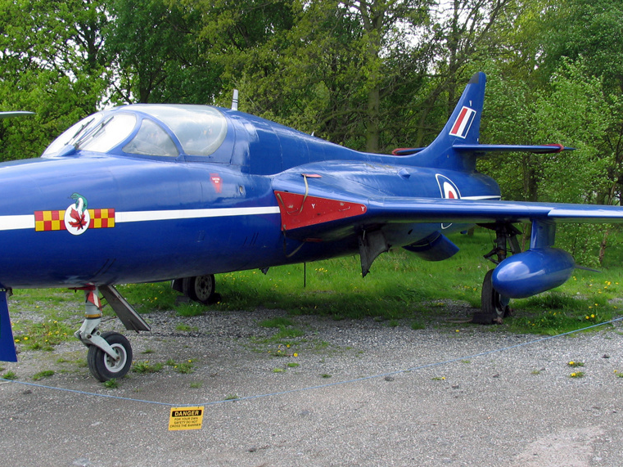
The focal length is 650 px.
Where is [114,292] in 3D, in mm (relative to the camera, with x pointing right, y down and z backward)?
(-1960, 585, -6427)

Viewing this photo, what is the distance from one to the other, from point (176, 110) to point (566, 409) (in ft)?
15.0

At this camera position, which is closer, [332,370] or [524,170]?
[332,370]

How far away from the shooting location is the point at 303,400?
224 inches

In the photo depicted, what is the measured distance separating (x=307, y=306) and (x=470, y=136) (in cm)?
462

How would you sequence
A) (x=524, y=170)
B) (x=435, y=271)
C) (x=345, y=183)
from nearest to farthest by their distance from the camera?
(x=345, y=183)
(x=435, y=271)
(x=524, y=170)

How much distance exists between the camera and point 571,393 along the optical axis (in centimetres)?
578

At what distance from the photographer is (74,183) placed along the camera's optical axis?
520 cm

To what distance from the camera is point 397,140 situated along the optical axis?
2158 centimetres

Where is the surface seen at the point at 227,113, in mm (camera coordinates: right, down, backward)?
(-949, -1364, -7352)

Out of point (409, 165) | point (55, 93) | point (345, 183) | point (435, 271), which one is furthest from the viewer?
point (55, 93)

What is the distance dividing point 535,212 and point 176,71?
1704cm

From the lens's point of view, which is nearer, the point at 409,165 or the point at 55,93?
the point at 409,165

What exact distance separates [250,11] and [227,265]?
1448 centimetres

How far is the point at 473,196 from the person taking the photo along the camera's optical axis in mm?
11656

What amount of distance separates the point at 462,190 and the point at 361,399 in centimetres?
629

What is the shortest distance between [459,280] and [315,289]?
2918mm

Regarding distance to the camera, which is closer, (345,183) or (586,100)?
(345,183)

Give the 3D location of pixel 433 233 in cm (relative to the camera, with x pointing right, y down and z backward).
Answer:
(183, 0, -997)

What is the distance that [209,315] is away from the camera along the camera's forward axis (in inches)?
385

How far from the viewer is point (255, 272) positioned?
1412 centimetres

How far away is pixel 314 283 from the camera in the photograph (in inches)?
499

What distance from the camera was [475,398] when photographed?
18.6 ft
